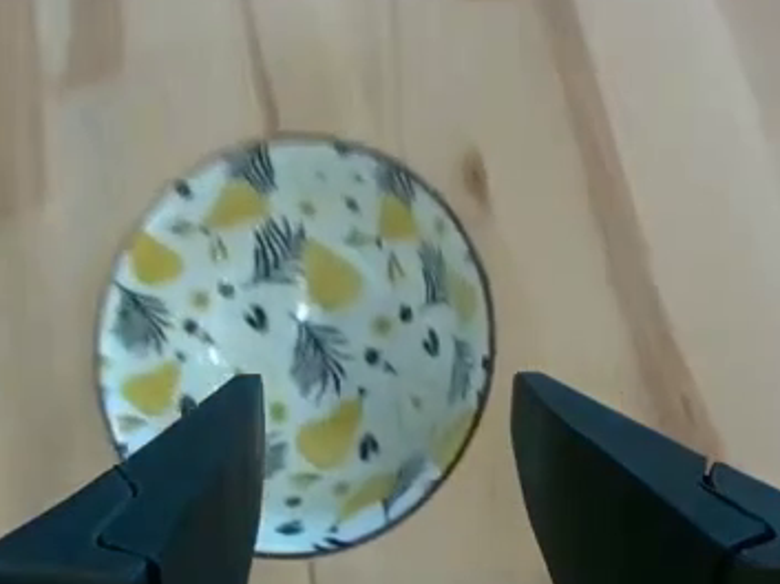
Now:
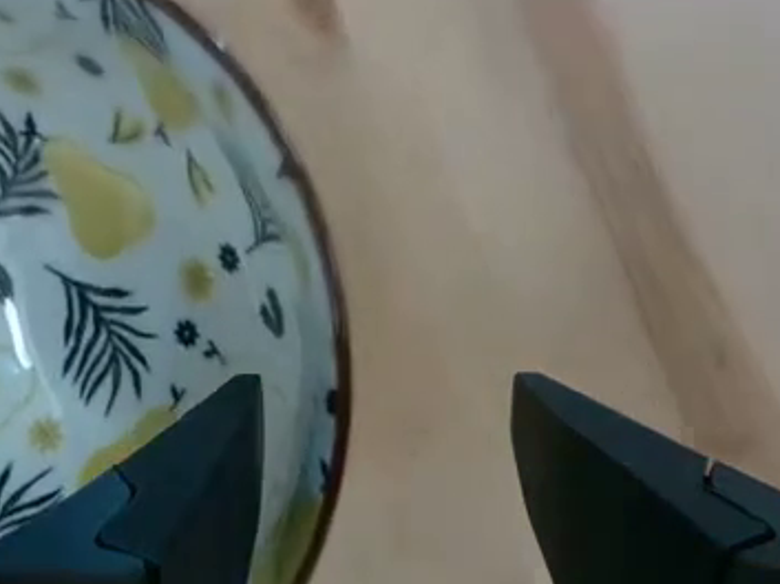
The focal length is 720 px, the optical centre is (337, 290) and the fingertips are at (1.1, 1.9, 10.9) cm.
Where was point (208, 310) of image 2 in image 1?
[386, 344]
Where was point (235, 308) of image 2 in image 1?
[405, 342]
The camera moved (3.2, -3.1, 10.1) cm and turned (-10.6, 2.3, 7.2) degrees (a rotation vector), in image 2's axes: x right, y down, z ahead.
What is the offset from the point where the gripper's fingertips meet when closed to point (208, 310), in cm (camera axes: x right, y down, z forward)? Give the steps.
In image 1: (386, 344)
Lens distortion: small
Corrected for the turn = (386, 344) rotated by (10.6, -2.3, -7.2) degrees = (355, 206)
Shift in x = 355 - 208 = 147 px
Pixels from centre = 355 - 337 = 18 px
Depth = (focal length × move right - pixels from centre × move ahead) / shift = (720 × 3.2 - 18 × 10.1) / 147 = (2304 - 181.8) / 147 = 2122.2 / 147 = 14.4 cm
Right of the camera = (x - centre x) × depth / focal length = (208 - 337) × 14.4 / 720 = -2.6 cm
Down from the camera = (y - centre y) × depth / focal length = (310 - 290) × 14.4 / 720 = 0.4 cm
Offset = (right, down, depth) - fingertips = (-2.6, 0.4, 14.4) - (1.1, 1.9, 10.9) = (-3.7, -1.5, 3.5) cm
If I closed now, would that point be between the fingertips? no
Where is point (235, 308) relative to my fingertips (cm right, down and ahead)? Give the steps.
In image 1: (405, 342)
Lens distortion: small
Corrected for the turn = (405, 342) rotated by (10.6, -2.3, -7.2) degrees = (374, 202)
Shift in x = 374 - 235 = 139 px
Pixels from centre = 374 - 337 = 37 px
Depth = (focal length × move right - pixels from centre × move ahead) / shift = (720 × 3.2 - 37 × 10.1) / 139 = (2304 - 373.7) / 139 = 1930.3 / 139 = 13.9 cm
Right of the camera = (x - centre x) × depth / focal length = (235 - 337) × 13.9 / 720 = -2.0 cm
Down from the camera = (y - centre y) × depth / focal length = (308 - 290) × 13.9 / 720 = 0.3 cm
Offset = (right, down, depth) - fingertips = (-2.0, 0.3, 13.9) - (1.1, 1.9, 10.9) = (-3.1, -1.6, 3.0) cm
If I closed now, would that point be between the fingertips? no
